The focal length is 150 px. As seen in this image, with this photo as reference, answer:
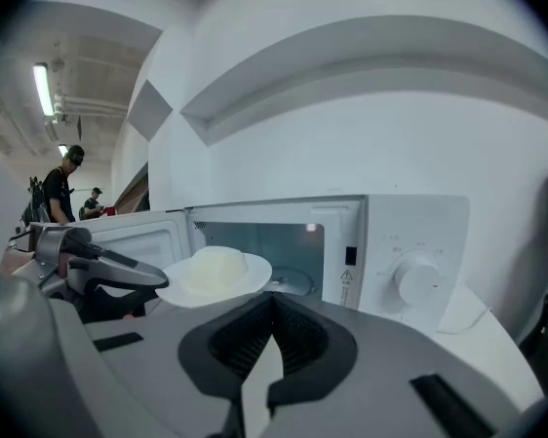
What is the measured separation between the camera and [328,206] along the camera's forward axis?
6.07 inches

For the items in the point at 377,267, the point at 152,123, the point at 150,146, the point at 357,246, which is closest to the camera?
the point at 377,267

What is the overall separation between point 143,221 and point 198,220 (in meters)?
0.11

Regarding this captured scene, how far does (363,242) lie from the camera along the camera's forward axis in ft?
0.43

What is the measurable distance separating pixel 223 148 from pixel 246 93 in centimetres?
25.3

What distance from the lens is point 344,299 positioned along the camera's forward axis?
0.526 feet

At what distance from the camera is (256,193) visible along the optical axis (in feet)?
1.79

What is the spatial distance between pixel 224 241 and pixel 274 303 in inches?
13.09

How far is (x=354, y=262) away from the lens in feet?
0.49

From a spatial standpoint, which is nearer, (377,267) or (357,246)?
(377,267)

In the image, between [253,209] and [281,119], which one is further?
[281,119]

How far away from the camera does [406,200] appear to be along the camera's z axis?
91 millimetres

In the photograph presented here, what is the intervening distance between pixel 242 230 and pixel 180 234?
0.20 meters

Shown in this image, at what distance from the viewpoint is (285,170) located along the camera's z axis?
47.5 centimetres

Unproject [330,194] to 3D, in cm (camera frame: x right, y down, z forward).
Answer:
(16.5, -7.3, 41.4)

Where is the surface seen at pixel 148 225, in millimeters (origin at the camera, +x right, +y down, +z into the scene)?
(-236, 12, 229)

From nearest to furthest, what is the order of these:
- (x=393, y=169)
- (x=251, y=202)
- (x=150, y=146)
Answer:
(x=251, y=202) → (x=393, y=169) → (x=150, y=146)

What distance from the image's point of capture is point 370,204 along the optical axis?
108 millimetres

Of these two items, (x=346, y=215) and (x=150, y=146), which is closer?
(x=346, y=215)

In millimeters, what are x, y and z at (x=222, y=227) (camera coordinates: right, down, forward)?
(-138, 22, 384)

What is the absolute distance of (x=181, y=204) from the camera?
0.57 meters

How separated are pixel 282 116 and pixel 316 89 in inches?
5.79

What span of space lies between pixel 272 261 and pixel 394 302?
41.4 cm
